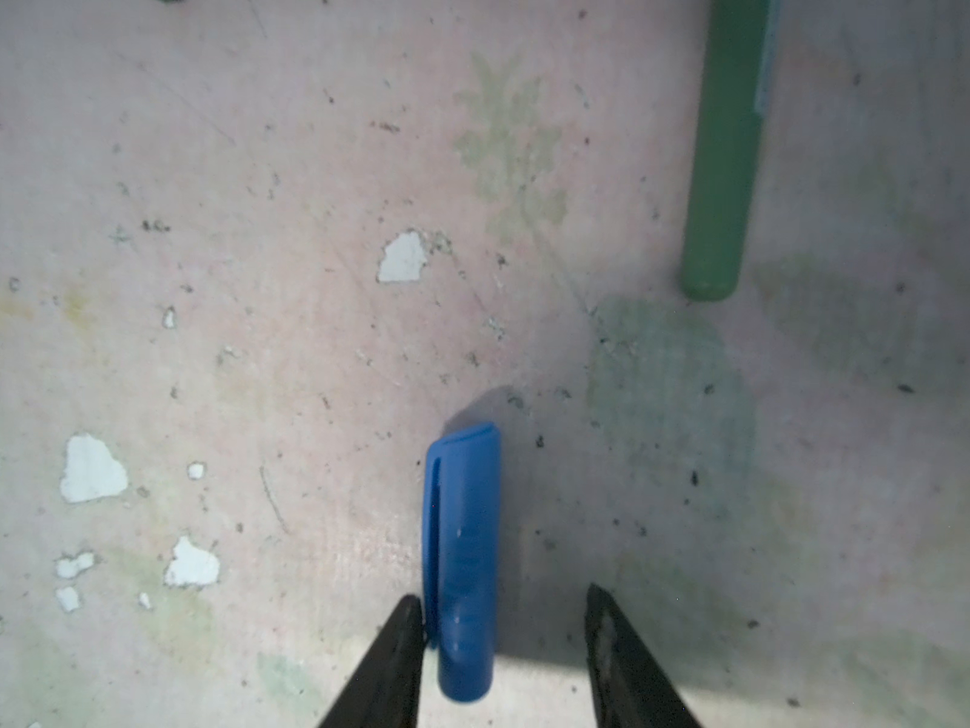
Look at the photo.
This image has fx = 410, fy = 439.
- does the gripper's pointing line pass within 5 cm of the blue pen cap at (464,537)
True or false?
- true
